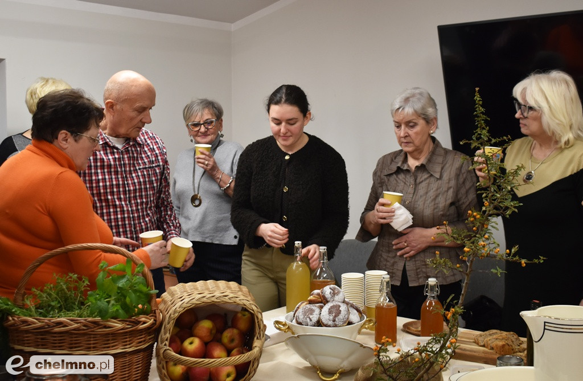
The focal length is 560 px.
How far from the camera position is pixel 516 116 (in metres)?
2.45

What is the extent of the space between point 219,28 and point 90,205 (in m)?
3.96

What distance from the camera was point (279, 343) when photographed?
1815 millimetres

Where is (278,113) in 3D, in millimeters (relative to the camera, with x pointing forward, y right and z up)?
(2572, -59, 354)

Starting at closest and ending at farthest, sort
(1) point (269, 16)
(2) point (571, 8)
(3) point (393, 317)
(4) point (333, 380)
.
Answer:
(4) point (333, 380), (3) point (393, 317), (2) point (571, 8), (1) point (269, 16)

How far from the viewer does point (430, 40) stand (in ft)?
12.0

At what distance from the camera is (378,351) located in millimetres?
1181

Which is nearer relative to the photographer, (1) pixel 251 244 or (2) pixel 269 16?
(1) pixel 251 244

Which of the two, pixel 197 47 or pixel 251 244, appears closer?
pixel 251 244

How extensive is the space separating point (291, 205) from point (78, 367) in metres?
1.40

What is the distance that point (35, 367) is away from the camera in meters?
1.32

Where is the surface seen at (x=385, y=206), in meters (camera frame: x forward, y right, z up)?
(2.44, 0.41, -0.07)

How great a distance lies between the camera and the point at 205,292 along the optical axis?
59.1 inches

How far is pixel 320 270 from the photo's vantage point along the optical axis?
2012 millimetres

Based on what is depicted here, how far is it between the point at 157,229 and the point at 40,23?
2639mm

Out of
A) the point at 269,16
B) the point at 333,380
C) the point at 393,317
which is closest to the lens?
the point at 333,380

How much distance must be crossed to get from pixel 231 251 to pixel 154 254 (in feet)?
4.38

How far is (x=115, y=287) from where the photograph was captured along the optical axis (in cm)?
141

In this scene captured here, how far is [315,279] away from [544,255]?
1.02m

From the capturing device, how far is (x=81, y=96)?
196cm

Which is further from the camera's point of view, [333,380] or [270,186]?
[270,186]

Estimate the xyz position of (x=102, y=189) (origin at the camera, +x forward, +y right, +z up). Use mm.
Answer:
(2477, -839, 5)

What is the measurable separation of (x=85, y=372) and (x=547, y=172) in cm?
193
